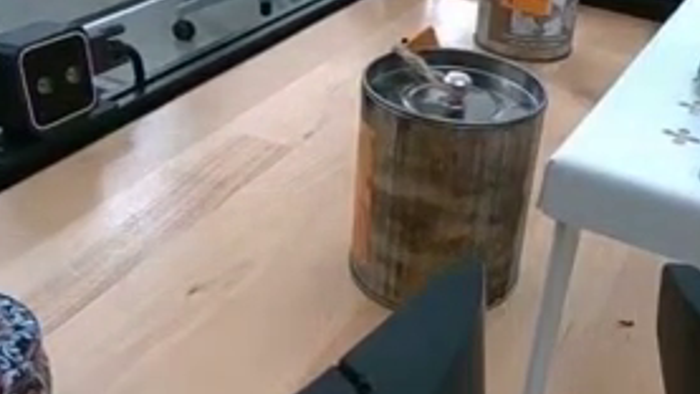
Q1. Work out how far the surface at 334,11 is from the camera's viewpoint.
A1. 673 millimetres.

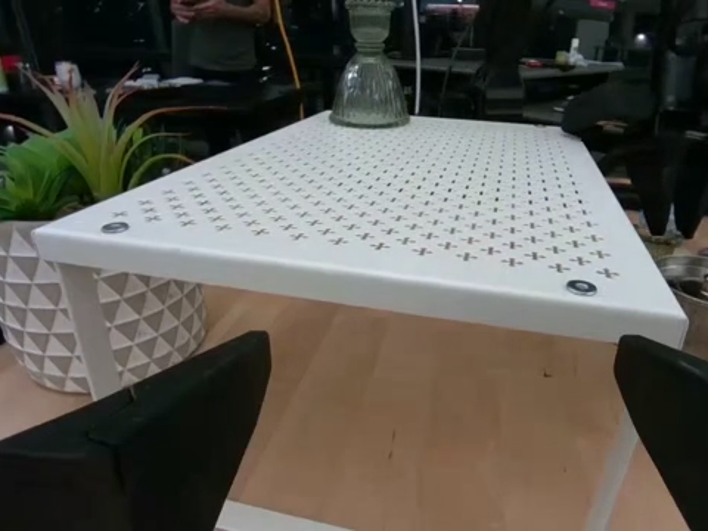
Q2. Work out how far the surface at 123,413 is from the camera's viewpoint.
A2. 69 millimetres.

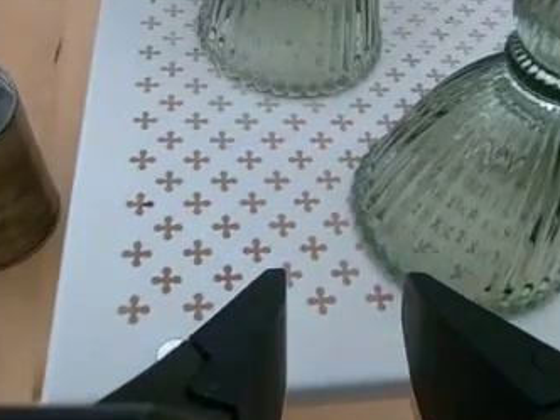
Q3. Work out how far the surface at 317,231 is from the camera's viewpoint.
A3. 157 millimetres.

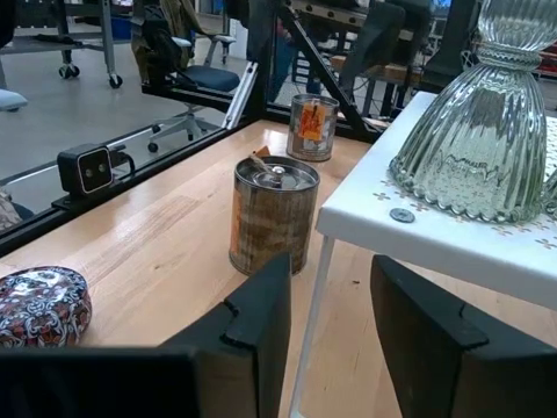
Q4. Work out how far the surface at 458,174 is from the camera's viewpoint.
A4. 154 millimetres.

